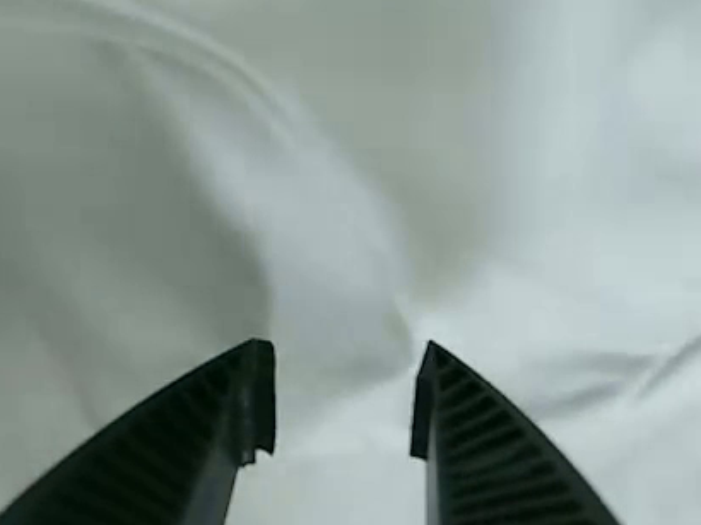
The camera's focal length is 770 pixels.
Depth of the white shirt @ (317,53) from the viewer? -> 111 mm
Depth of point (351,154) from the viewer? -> 119 mm
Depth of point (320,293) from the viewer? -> 133 mm
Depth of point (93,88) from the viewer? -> 114 mm
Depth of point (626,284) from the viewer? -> 131 mm
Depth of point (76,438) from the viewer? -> 152 mm
